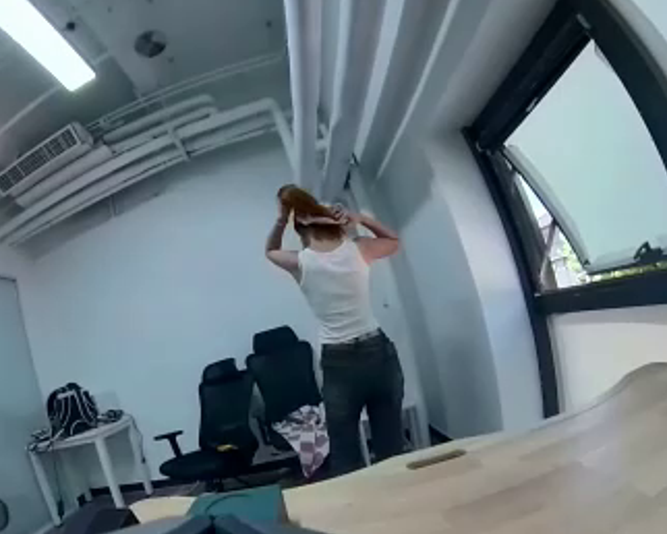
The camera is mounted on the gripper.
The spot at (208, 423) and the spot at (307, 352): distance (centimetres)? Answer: Around 92.7 cm, point to point.
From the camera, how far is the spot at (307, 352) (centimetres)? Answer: Roughly 235.0 cm from the viewpoint.
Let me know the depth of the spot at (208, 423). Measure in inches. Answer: Its depth is about 75.1 in.
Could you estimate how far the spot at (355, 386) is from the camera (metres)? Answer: It's roughly 1.258 m from the lens.
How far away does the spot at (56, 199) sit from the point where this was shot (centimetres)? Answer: Maybe 200.3 cm.
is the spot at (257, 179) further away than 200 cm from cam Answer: Yes
